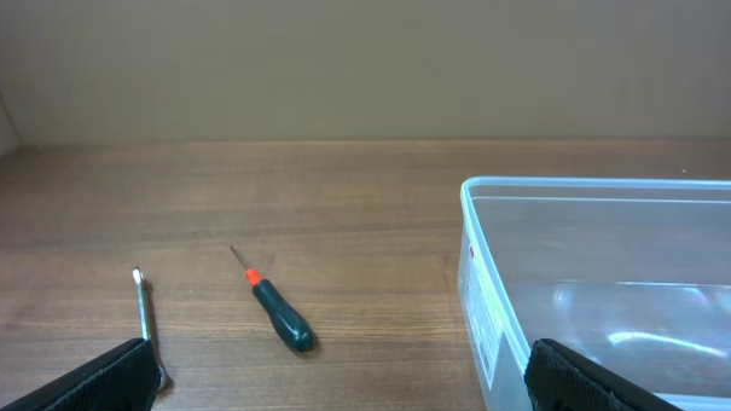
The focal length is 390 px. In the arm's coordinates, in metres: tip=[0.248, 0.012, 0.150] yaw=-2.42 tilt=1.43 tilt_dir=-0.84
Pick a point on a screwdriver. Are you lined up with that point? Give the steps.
Screwdriver: at (291, 326)
Where the gripper would land if it went straight down: below the picture
Error right in the picture: about -0.041 m
Error up in the picture: about 0.136 m
Picture right, in the arm's axes = (cos(yaw), sin(yaw)) = (cos(-2.42), sin(-2.42)) = (-0.751, -0.661)
Picture up, in the arm's axes = (-sin(yaw), cos(yaw)) = (0.661, -0.751)
Move = error right * picture right + error up * picture up = -0.041 * (-0.751, -0.661) + 0.136 * (0.661, -0.751) = (0.121, -0.075) m
New position = tip + move = (0.248, 0.012) + (0.121, -0.075) = (0.369, -0.063) m
Length of the move = sqrt(0.121^2 + (-0.075)^2) = 0.142 m
Lined up (within 0.02 m)? 0.142 >= 0.02, so no
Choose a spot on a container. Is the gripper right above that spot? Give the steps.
Container: at (595, 254)
Where the gripper would land if it went straight down: below the picture
Error right in the picture: about 0.209 m
Error up in the picture: about 0.195 m
Picture right, in the arm's axes = (cos(yaw), sin(yaw)) = (cos(-2.42), sin(-2.42)) = (-0.751, -0.661)
Picture up, in the arm's axes = (-sin(yaw), cos(yaw)) = (0.661, -0.751)
Move = error right * picture right + error up * picture up = 0.209 * (-0.751, -0.661) + 0.195 * (0.661, -0.751) = (-0.028, -0.285) m
New position = tip + move = (0.248, 0.012) + (-0.028, -0.285) = (0.220, -0.273) m
Length of the move = sqrt((-0.028)^2 + (-0.285)^2) = 0.286 m
Lined up (within 0.02 m)? 0.286 >= 0.02, so no
